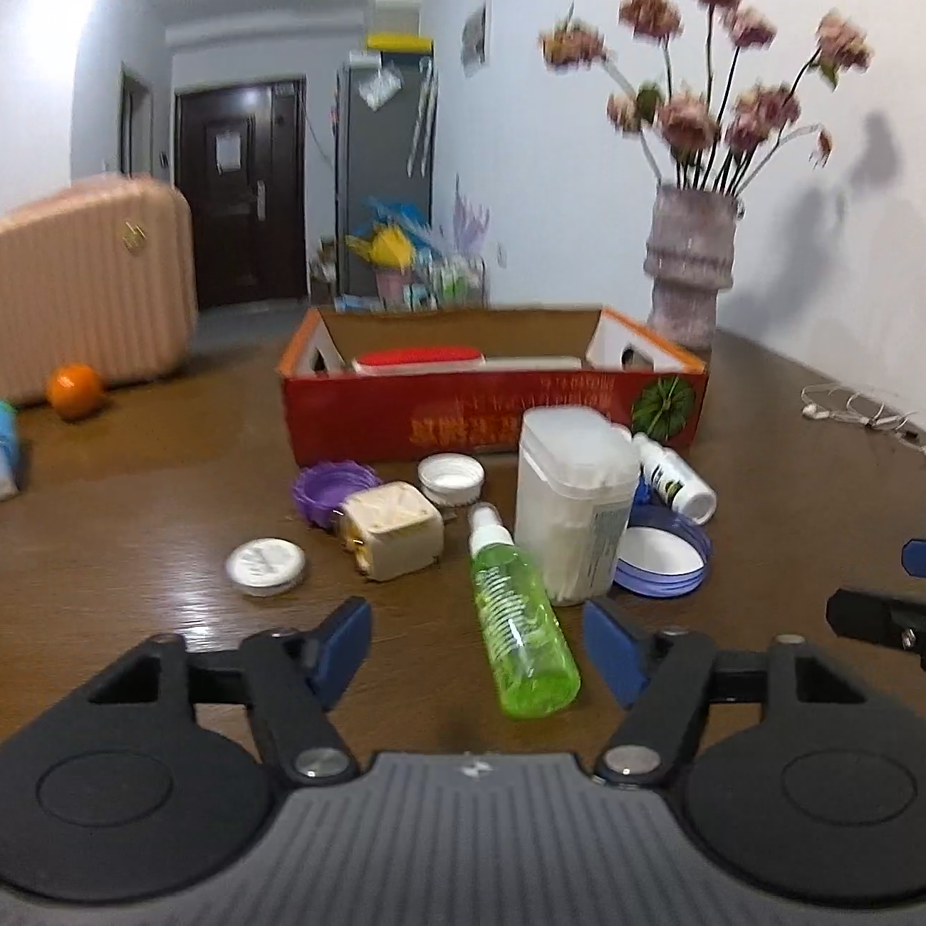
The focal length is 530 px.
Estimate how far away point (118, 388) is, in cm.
52.4
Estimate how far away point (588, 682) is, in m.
0.22
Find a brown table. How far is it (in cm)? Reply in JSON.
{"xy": [126, 570], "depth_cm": 26.4}
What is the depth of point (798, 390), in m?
0.60
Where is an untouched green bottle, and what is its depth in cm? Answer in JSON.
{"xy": [521, 627], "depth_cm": 20.8}
